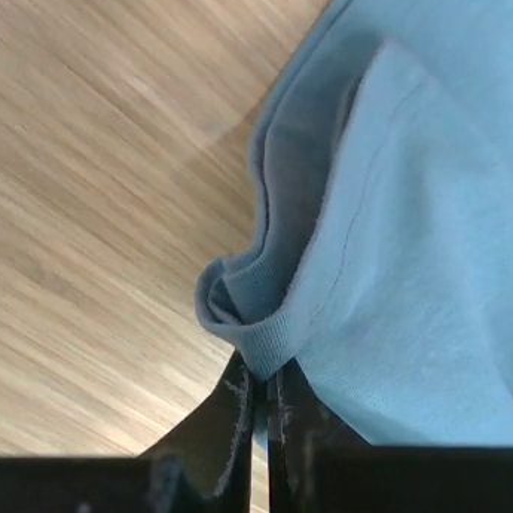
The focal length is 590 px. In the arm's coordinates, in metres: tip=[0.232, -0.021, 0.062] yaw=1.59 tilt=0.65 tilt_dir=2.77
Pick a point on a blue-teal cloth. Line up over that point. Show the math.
Blue-teal cloth: pixel (500, 253)
Spot straight below the gripper: (229, 316)
Error right in the image ~ 0.106 m
Error up in the image ~ 0.013 m
Image right, in the arm's axes = (cos(yaw), sin(yaw)) = (cos(1.59), sin(1.59)) = (-0.019, 1.000)
Image up, in the arm's axes = (-sin(yaw), cos(yaw)) = (-1.000, -0.019)
Move = error right * image right + error up * image up = 0.106 * (-0.019, 1.000) + 0.013 * (-1.000, -0.019) = (-0.015, 0.106) m
Target = tip + move = (0.232, -0.021) + (-0.015, 0.106) = (0.217, 0.085) m
Distance to move = sqrt((-0.015)**2 + 0.106**2) = 0.107 m
Lined up before the move (within 0.02 m)? 0.107 >= 0.02, so no
